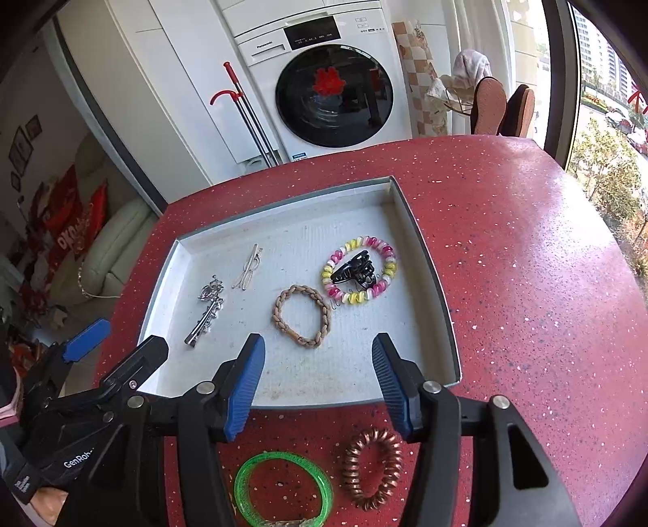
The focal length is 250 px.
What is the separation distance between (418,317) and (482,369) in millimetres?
68

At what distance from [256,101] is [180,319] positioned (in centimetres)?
102.4

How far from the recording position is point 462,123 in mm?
834

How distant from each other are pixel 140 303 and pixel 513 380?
46.5 centimetres

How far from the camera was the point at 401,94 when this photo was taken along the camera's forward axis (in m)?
0.83

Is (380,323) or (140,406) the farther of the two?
(380,323)

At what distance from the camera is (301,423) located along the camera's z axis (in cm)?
16.6

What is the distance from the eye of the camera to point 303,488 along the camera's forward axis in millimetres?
134

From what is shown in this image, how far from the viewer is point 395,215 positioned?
0.25 meters

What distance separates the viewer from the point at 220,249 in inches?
12.15

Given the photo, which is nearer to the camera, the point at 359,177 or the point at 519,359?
the point at 519,359

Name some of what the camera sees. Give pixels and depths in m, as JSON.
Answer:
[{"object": "shallow white rectangular cardboard tray", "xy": [426, 262], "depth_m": 0.180}]

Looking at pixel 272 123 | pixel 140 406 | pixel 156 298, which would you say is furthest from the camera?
pixel 272 123

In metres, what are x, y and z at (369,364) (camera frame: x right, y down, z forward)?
(0.039, 0.065, 0.176)

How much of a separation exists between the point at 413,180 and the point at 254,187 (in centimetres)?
25.3

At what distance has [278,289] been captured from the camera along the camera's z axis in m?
0.24

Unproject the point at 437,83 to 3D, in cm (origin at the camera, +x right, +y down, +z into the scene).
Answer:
(41.3, -66.5, 58.7)

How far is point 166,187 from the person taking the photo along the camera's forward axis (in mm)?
894
